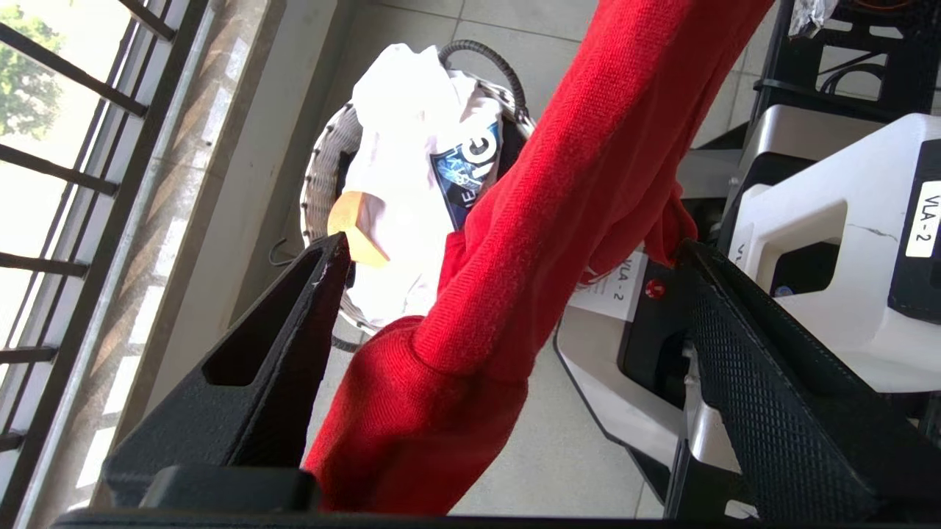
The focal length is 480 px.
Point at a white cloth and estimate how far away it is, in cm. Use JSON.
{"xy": [426, 111], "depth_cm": 64.8}
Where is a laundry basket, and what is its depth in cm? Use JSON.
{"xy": [338, 142], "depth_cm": 70.9}
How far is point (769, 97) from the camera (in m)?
0.493
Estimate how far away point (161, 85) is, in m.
0.751
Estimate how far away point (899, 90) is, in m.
0.469
